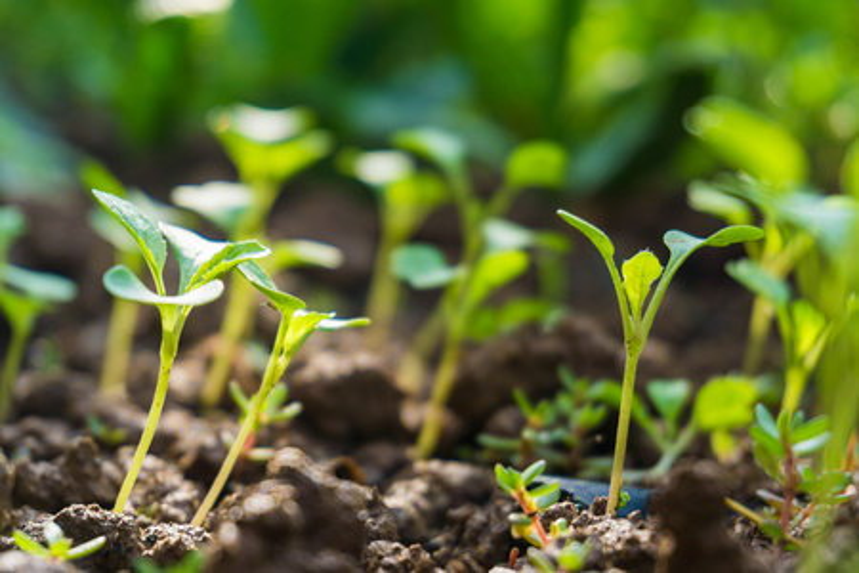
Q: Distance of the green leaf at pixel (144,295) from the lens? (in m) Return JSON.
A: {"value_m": 0.188}
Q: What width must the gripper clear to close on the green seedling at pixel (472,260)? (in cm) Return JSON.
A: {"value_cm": 2.8}
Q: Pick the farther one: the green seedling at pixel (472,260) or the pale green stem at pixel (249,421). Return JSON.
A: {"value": "green seedling"}
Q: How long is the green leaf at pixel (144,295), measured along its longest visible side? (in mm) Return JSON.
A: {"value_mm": 18}
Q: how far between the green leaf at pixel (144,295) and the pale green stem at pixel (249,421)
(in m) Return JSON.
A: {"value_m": 0.032}
